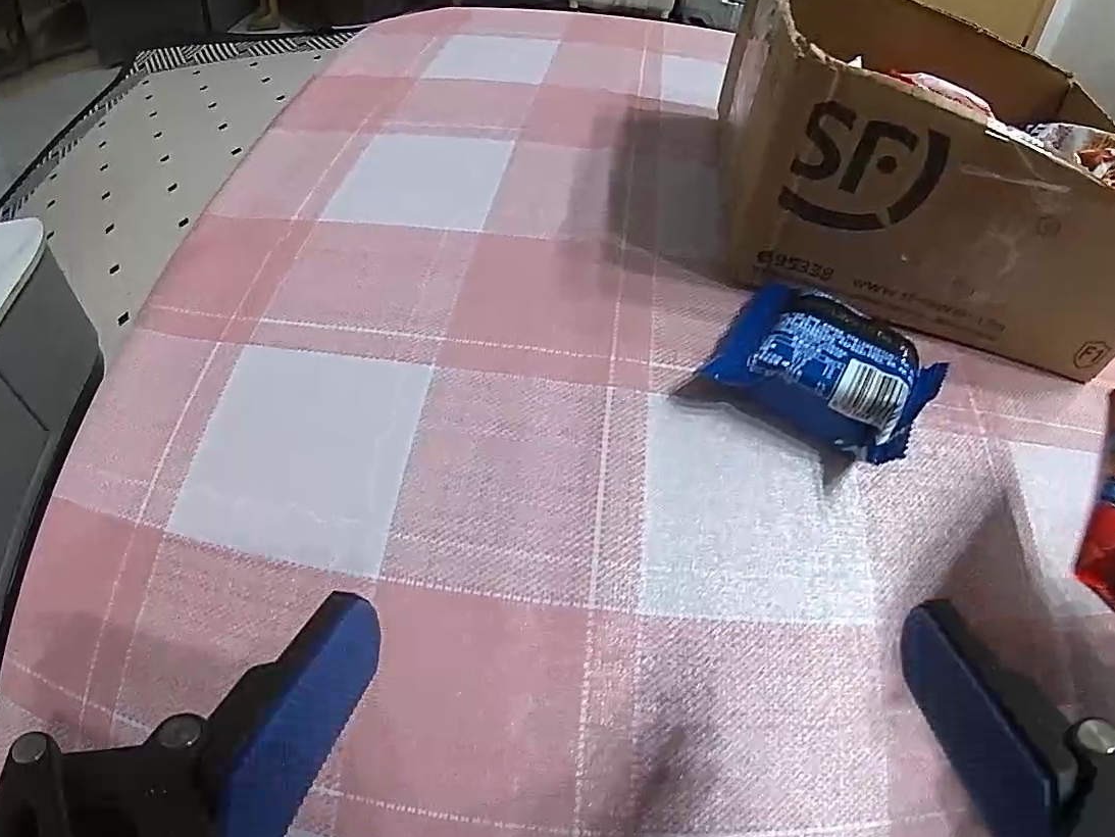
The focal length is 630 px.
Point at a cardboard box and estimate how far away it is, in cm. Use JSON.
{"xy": [892, 199], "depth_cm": 23.7}
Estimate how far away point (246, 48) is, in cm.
160.1
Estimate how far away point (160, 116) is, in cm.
133.9
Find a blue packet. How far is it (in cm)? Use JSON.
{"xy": [823, 364], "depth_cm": 23.2}
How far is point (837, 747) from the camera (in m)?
0.17
